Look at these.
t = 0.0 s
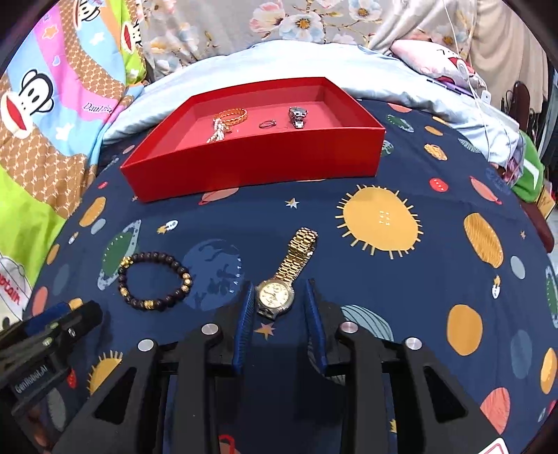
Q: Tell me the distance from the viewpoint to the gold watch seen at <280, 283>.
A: ~12.3 cm
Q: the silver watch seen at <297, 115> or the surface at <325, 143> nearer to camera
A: The surface at <325, 143>
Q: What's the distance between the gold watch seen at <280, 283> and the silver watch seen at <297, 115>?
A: ~22.9 cm
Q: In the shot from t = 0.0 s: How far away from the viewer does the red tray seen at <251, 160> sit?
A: ~16.6 cm
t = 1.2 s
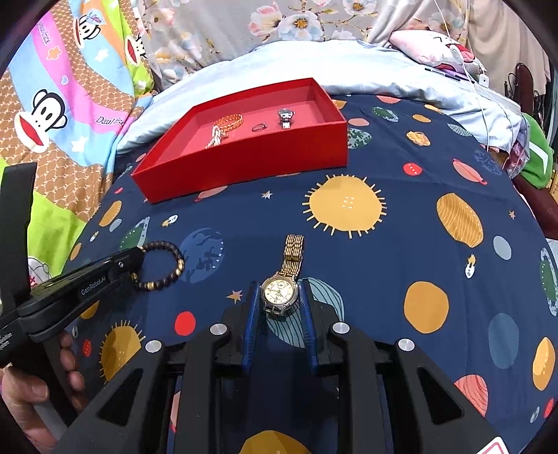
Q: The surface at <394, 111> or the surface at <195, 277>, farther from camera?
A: The surface at <394, 111>
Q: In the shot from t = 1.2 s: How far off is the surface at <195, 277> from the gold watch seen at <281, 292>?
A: ~7.9 cm
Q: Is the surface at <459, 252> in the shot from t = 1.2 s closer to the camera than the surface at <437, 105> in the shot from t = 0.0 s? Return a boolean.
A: True
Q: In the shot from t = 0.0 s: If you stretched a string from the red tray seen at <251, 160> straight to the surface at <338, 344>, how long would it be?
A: ~14.5 cm
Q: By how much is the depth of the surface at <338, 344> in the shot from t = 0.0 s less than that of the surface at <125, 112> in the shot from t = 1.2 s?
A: 40.7 cm
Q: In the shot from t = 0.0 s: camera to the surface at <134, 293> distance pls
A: ~13.4 cm
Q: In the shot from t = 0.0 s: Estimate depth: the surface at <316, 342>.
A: ~7.8 cm
